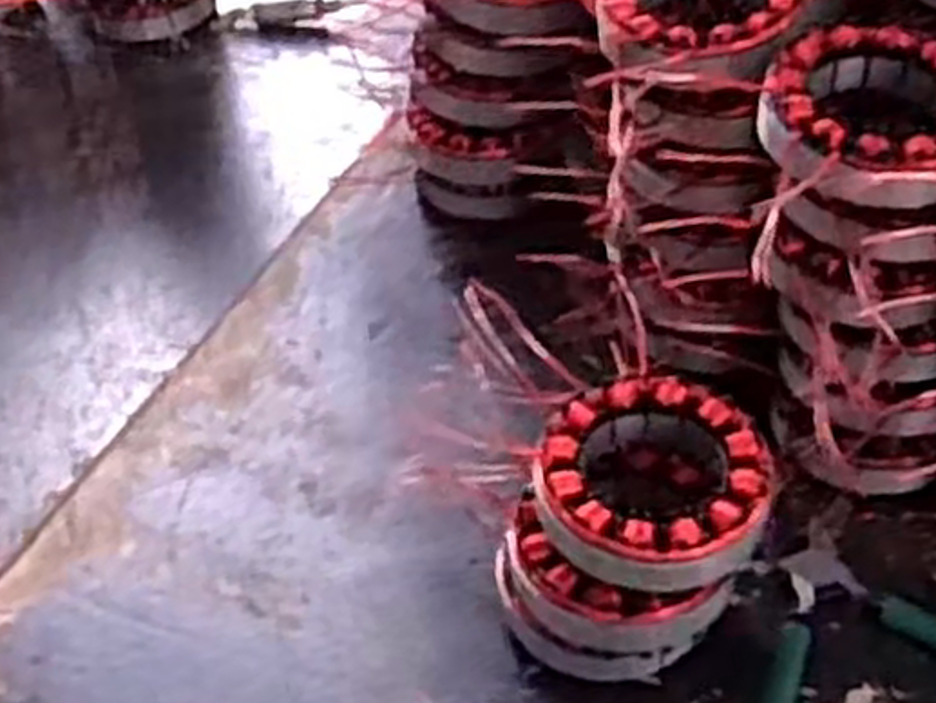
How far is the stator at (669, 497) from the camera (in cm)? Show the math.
Edges: (530, 483), (777, 483)
Real size ~ 9.4 cm
Size in pixels = 777 - 530 = 247 px
Focal length ~ 1340 px
Depth = focal length * real size / size in pixels = 1340 * 9.4 / 247 = 51.0 cm
